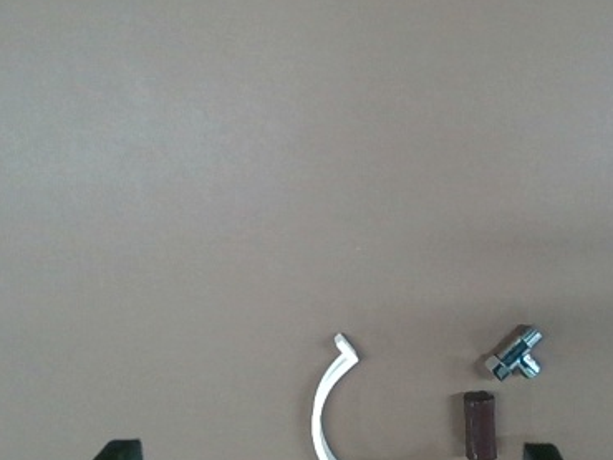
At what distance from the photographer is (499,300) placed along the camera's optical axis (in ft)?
1.961

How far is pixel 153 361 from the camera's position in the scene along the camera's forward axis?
62.3 centimetres

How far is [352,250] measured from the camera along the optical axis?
0.603 m

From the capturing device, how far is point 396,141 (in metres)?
0.593

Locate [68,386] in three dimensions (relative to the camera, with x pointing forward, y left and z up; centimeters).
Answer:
(63.0, 22.3, -14.8)

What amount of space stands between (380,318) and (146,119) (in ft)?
0.931

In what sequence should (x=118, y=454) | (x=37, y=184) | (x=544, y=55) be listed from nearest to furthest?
(x=118, y=454), (x=544, y=55), (x=37, y=184)

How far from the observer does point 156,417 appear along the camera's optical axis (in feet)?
2.057

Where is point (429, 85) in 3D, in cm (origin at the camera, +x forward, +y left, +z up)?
(58.7, -11.5, 13.4)

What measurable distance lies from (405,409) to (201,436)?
0.197 meters

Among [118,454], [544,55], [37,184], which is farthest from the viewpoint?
[37,184]

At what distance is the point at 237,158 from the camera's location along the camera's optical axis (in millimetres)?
603

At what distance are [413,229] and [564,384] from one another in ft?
0.699

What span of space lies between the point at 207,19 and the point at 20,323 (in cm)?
33.3

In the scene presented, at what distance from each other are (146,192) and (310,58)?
19.5cm

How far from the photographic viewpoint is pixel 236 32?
59.4cm

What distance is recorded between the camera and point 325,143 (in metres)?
0.597

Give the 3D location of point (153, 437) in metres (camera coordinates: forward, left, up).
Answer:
(0.629, 0.145, -0.199)

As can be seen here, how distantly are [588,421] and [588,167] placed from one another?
24.8 centimetres

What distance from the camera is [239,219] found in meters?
0.607

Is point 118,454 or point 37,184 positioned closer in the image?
point 118,454

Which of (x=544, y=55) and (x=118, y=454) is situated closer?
(x=118, y=454)
